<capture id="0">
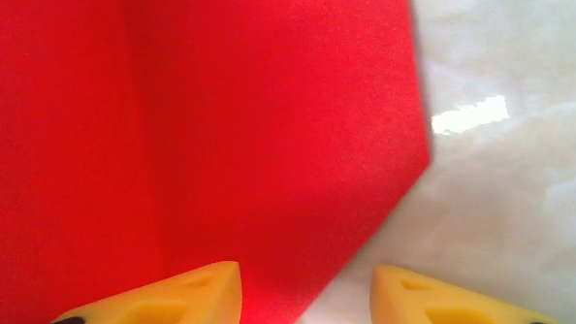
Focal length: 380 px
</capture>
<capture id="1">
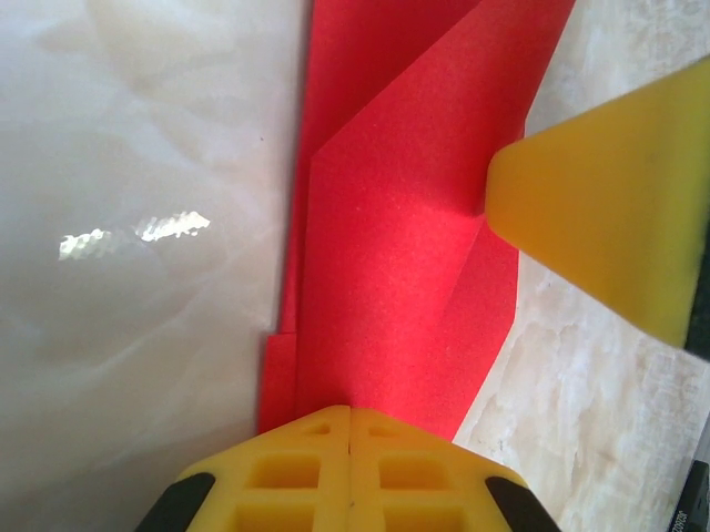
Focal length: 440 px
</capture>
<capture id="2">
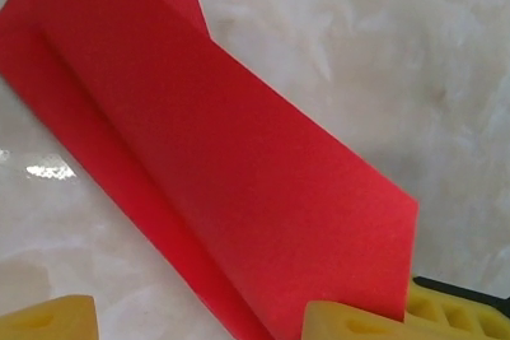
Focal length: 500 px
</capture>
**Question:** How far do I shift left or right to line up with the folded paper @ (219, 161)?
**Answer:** 0.3 centimeters to the right

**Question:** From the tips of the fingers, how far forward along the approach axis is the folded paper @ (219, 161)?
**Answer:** ~1.9 centimeters

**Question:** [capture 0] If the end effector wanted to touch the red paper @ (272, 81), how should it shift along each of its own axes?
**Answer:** 0.9 centimeters to the left, 4.5 centimeters up, 2.0 centimeters forward

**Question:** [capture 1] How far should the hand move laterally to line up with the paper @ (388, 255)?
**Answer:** 0.8 centimeters to the right

